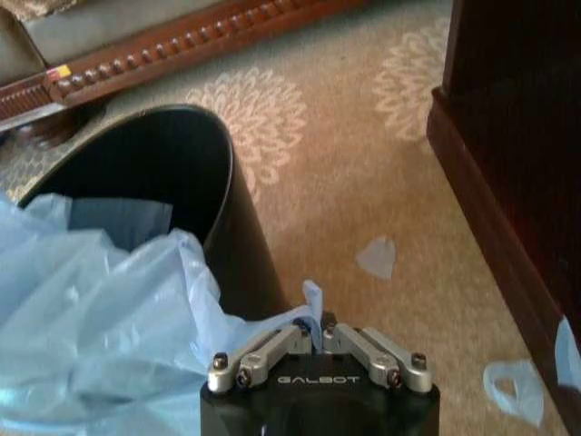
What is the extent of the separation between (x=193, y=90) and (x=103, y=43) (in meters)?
0.229

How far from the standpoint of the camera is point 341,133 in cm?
62.4

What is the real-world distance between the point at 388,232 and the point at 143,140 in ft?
1.200

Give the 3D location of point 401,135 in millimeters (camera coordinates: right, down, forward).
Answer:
(214, -129, 580)

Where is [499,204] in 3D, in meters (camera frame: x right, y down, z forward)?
(0.264, -0.018, 0.373)

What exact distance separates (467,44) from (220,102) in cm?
58.5

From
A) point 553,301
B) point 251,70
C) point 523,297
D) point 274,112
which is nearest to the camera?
point 553,301

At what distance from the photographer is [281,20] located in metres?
0.727

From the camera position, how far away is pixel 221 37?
29.14 inches

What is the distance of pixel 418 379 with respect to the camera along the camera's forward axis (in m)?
0.121

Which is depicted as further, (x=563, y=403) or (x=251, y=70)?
(x=251, y=70)

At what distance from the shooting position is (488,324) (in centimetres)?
37.7

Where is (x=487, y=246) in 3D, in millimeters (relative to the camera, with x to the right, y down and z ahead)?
(271, 24, 407)

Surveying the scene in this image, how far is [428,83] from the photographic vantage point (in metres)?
0.638

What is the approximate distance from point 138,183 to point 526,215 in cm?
46.6

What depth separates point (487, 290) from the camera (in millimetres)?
399

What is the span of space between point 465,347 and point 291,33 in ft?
2.604

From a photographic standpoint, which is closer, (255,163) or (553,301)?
(553,301)

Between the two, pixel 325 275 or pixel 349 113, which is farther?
pixel 349 113

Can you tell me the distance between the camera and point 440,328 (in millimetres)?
390

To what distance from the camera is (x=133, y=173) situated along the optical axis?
337mm

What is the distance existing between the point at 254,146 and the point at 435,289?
43.1 centimetres

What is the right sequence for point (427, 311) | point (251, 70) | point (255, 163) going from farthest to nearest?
point (251, 70) → point (255, 163) → point (427, 311)
